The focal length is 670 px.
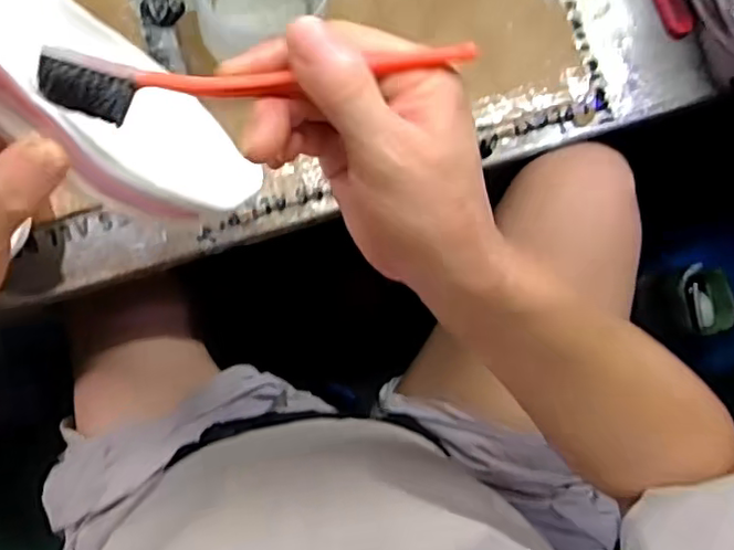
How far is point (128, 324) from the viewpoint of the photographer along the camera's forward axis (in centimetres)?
69.9

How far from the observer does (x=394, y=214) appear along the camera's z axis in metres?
0.269

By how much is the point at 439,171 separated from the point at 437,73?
4.0cm

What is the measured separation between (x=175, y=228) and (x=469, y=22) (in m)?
0.289

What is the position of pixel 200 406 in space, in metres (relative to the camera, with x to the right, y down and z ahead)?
(-0.148, 0.118, 0.597)

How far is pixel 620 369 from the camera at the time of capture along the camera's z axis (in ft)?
1.126

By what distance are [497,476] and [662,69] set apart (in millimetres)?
375

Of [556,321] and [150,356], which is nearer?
[556,321]

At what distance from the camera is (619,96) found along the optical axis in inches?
22.47

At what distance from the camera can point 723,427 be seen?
0.373 metres

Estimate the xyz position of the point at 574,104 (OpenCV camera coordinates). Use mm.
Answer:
(173, -143, 561)

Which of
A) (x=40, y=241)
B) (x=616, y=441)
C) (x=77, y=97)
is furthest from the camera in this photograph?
(x=40, y=241)

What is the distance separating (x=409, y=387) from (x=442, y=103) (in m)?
0.394

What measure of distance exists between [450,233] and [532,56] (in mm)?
347

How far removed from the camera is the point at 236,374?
66.5 centimetres

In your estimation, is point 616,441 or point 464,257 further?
point 616,441

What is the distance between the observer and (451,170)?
0.867 feet

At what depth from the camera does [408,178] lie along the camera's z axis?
0.258m

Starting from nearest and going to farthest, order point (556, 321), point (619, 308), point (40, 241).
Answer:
point (556, 321)
point (40, 241)
point (619, 308)

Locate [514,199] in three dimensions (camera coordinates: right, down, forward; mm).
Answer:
(126, -65, 571)

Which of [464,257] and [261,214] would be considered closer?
[464,257]

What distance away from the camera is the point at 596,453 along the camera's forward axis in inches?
14.51

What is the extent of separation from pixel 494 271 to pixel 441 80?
8.3 centimetres
